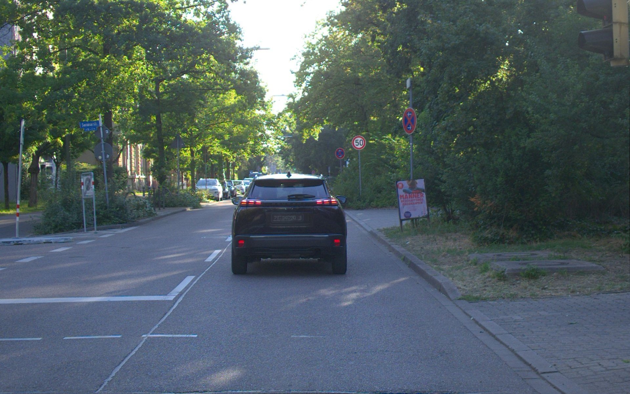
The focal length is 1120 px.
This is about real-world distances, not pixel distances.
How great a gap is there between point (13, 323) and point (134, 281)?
15.4 ft

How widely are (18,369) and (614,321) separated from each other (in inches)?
236

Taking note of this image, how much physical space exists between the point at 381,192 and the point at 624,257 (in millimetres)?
30504

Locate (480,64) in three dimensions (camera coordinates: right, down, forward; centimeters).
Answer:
(302, -231, 2030)

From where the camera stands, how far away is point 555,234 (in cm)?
1974

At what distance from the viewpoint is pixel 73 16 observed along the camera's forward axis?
1414 inches

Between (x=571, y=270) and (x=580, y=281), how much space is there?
253 mm

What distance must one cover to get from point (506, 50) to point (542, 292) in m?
8.26

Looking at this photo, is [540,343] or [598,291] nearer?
[540,343]

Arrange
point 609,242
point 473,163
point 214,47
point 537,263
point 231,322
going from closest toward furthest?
point 231,322 → point 537,263 → point 609,242 → point 473,163 → point 214,47

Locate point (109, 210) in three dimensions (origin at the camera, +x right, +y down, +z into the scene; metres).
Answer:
(-6.45, 0.55, 35.67)

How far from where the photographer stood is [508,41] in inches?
784

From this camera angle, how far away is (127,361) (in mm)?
9385

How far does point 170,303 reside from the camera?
1356cm

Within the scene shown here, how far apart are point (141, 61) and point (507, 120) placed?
18683 millimetres

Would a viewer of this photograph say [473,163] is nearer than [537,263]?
No

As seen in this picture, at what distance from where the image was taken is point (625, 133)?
1727cm

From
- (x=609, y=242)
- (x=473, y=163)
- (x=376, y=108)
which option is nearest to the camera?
(x=609, y=242)

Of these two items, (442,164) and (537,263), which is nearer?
(537,263)

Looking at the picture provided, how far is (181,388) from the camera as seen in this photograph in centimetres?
826

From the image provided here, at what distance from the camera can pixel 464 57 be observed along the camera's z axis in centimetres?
2063

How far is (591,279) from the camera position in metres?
14.7

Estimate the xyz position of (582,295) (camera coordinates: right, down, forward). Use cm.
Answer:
(331, 124, 1378)
